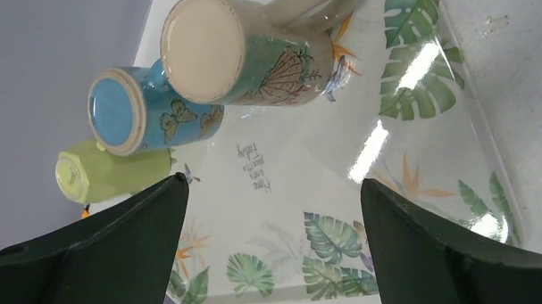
[request] Is the cream mug at (x=233, y=51) right of the gripper or left of it?
[reply] Confirmed: left.
[request] Is the target, the blue mug at (x=137, y=114), left or right of where the fingers are?
[reply] It's left for the blue mug at (x=137, y=114).
[request] Compute the distance along the gripper's forward axis from the finger tips to the tray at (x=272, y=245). I need it in centimetres.
[reply] 8.8 centimeters ahead.
[request] Still short of the cream mug at (x=233, y=51) after the jaws advance 20 centimeters straight ahead? Reply YES or NO.
[reply] NO
[request] Determine the axial distance between the fingertips and the blue mug at (x=137, y=114). I need it in centimetres.
[reply] Approximately 13.3 centimeters.
